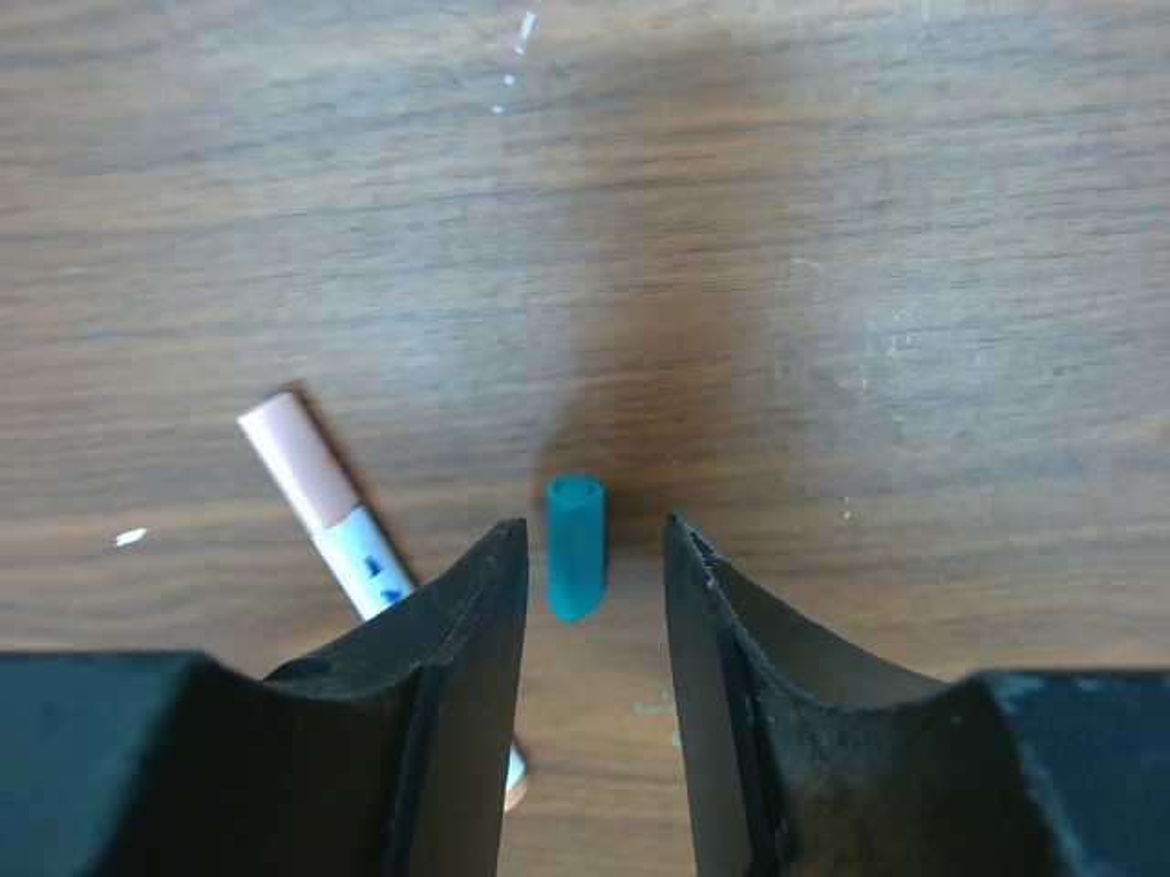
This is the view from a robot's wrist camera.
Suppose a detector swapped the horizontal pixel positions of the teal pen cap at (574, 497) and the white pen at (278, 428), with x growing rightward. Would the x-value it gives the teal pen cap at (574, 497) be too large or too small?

too small

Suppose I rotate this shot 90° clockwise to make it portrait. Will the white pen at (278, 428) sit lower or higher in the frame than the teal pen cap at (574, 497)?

higher

